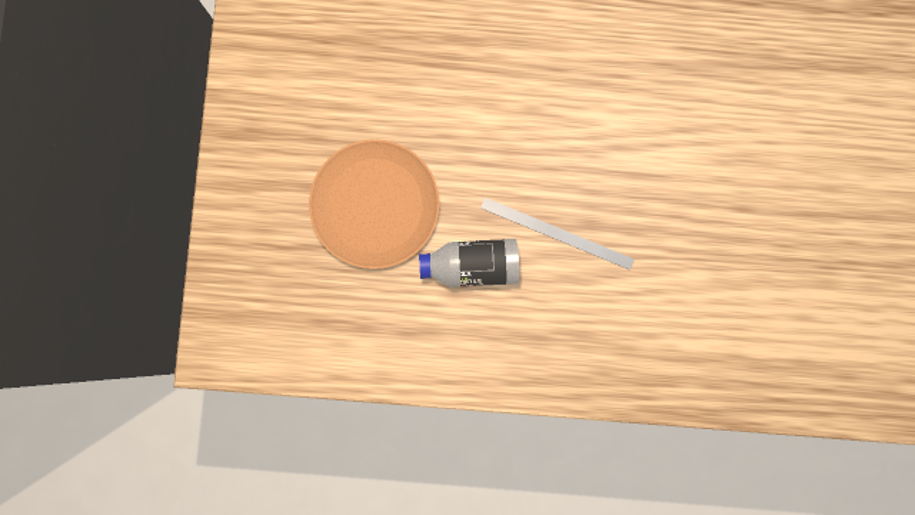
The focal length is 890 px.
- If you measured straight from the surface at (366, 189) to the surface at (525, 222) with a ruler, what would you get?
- 20.1cm.
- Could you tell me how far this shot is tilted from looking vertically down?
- 6 degrees.
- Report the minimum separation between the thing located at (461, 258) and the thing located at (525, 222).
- 2.7cm.
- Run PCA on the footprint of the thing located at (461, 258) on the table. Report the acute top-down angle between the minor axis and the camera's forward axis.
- 3 degrees.
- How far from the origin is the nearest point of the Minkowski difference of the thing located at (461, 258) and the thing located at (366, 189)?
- 0.7cm.
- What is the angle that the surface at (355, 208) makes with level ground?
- 0 degrees.
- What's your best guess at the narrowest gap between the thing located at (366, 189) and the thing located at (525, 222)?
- 5.3cm.
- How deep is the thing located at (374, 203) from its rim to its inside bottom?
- 1.3cm.
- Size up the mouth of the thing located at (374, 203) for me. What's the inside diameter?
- 15.4cm.
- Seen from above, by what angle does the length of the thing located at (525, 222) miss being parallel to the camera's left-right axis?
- 23 degrees.
